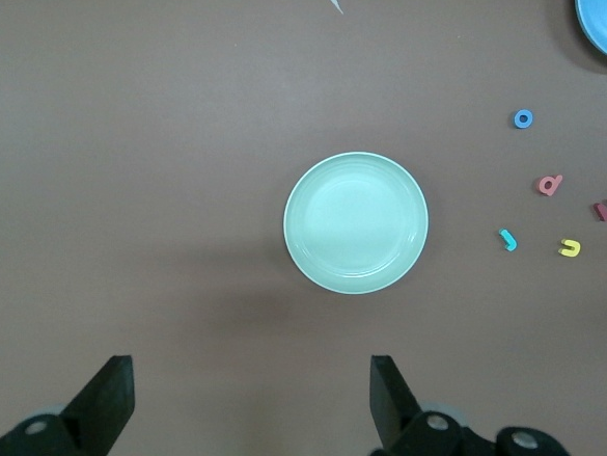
how far left-right is the green plate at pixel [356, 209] relative to the hand right by 12.0 cm
How far is the green plate beyond where the jaws currently end, along the gripper axis? 40.8 cm
